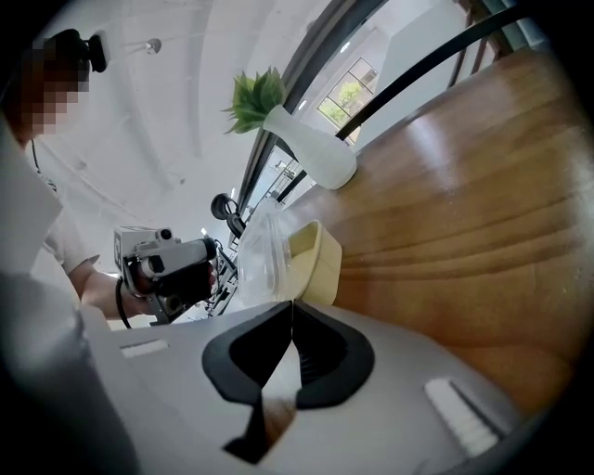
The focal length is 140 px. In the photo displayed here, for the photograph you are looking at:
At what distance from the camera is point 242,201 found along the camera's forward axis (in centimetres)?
103.4

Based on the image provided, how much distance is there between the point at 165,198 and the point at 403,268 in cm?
561.0

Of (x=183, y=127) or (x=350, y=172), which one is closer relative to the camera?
(x=350, y=172)

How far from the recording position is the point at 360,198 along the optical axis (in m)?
0.205

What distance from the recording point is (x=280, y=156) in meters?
6.335

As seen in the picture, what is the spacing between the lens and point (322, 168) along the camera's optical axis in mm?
262

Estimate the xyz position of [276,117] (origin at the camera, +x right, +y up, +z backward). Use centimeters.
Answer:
(-3.5, 21.6, -22.1)

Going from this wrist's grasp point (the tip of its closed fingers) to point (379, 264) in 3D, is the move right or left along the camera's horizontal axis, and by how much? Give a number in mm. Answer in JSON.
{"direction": "right", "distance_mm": 86}

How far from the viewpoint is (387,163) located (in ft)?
0.605

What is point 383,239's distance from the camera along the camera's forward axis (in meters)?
0.128

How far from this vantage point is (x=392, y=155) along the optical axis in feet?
0.605

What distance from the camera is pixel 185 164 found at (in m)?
3.721

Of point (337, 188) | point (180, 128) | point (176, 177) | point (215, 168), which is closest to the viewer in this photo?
point (337, 188)

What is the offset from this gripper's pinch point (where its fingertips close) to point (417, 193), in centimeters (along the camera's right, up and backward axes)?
(13.3, 9.2, -0.8)

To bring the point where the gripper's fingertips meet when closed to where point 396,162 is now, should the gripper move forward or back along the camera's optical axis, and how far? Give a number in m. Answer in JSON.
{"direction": "forward", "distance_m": 0.059}

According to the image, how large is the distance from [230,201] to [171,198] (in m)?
4.532

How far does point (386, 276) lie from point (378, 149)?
0.256 meters

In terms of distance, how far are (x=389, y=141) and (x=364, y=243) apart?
222 millimetres

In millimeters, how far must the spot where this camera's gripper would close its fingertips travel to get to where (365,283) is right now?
75

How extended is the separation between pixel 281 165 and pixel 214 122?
3586 millimetres

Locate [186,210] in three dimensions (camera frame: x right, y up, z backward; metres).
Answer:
(-3.659, 0.733, -4.024)

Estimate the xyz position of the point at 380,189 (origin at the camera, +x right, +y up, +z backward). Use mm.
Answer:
(118, 58, -172)

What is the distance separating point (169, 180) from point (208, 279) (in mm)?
5215

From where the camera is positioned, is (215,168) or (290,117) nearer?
(290,117)

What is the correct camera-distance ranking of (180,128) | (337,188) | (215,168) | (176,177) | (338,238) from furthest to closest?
(215,168) > (176,177) > (180,128) > (337,188) > (338,238)

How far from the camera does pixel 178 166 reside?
3473mm

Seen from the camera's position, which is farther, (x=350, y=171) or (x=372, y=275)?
(x=350, y=171)
